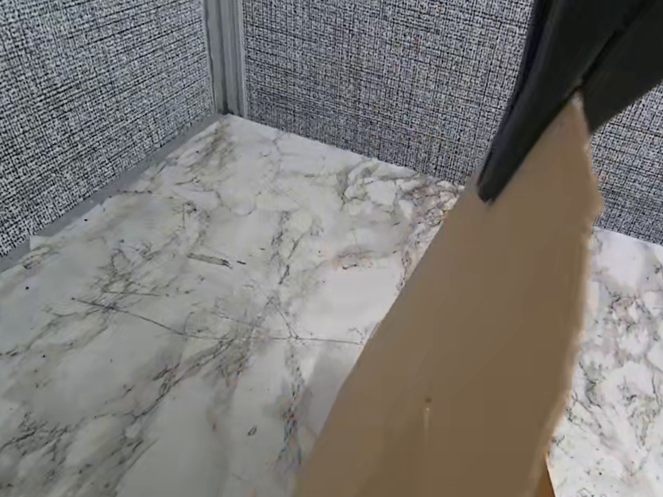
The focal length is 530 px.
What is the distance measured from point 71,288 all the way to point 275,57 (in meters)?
0.456

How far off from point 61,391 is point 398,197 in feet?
1.392

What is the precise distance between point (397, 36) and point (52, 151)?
1.426 ft

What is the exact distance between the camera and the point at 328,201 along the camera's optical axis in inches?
26.16

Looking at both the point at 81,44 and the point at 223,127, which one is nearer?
the point at 81,44

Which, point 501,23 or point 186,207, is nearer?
point 186,207

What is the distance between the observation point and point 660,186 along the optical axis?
69.0 centimetres

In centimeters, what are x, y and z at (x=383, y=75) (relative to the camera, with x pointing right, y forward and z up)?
(8.0, 78.0, 21.8)

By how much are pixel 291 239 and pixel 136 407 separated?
0.245 metres

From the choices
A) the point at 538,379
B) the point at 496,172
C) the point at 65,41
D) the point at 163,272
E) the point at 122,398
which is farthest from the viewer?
the point at 65,41

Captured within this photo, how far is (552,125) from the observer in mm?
135

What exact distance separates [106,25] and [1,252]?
0.851 ft

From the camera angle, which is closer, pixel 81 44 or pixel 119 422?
pixel 119 422

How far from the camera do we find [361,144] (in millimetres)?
838

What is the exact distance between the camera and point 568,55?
0.417ft

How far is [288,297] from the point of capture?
52.6 cm

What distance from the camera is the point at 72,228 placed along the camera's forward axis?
23.11 inches

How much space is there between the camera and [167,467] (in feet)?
1.239

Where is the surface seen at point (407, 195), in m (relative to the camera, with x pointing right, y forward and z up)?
(0.104, 0.693, 0.059)

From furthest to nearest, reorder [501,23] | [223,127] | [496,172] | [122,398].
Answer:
[223,127], [501,23], [122,398], [496,172]

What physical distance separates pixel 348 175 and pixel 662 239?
45.5cm

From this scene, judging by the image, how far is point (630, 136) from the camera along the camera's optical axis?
682 millimetres

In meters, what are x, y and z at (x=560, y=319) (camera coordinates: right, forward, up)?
(0.039, 0.086, -0.011)
